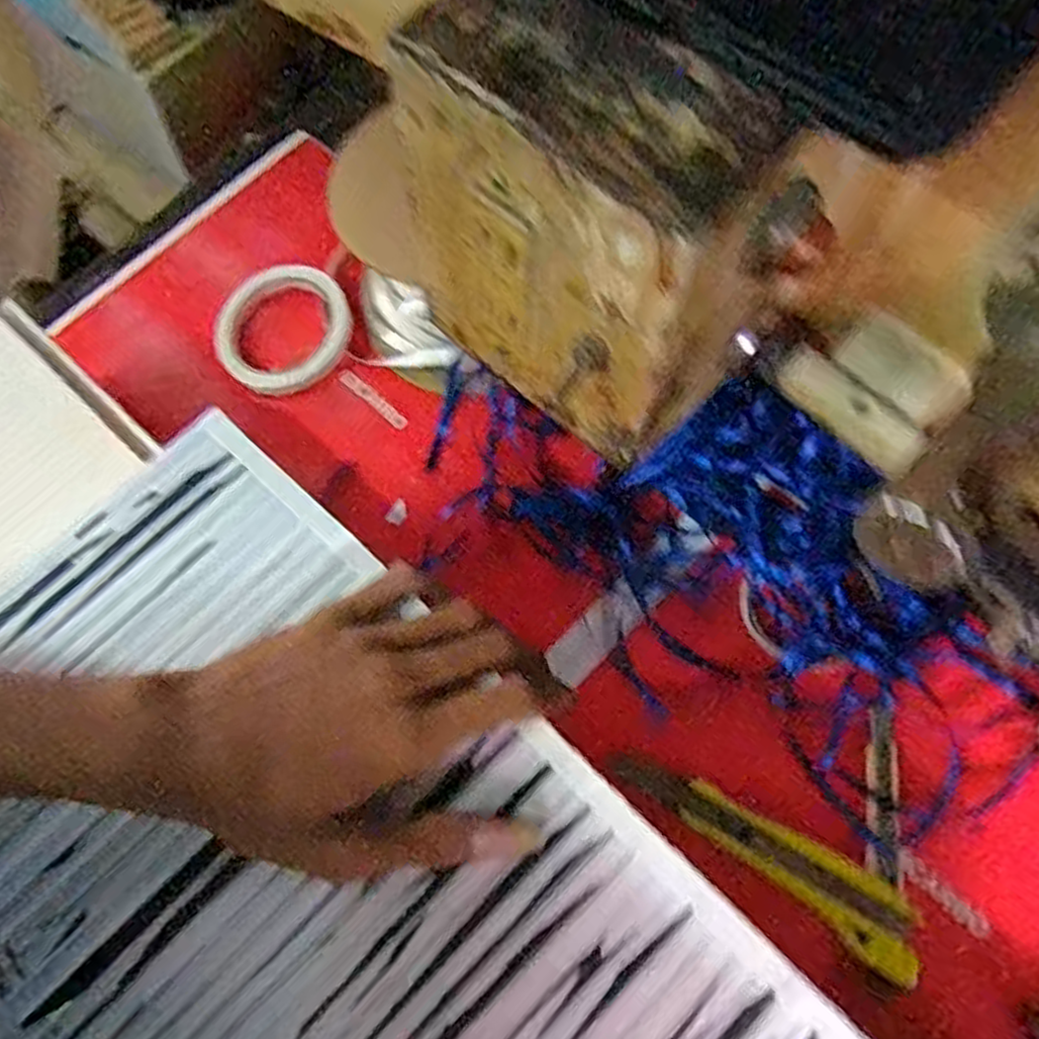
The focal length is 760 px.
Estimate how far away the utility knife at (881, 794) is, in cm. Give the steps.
Opposite edges: (881, 703), (883, 878)
Real size across the view ≈ 9.8 cm
Size in pixels = √((883 - 881)² + (878 - 703)²) = 175 px
Distance from the camera = focal length · real size / size in pixels = 760 · 9.8 / 175 = 42.6 cm
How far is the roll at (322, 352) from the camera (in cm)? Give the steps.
Opposite edges: (212, 330), (353, 330)
Real size across the view ≈ 10.4 cm
Size in pixels = 353 - 212 = 141 px
Distance from the camera = focal length · real size / size in pixels = 760 · 10.4 / 141 = 56.1 cm
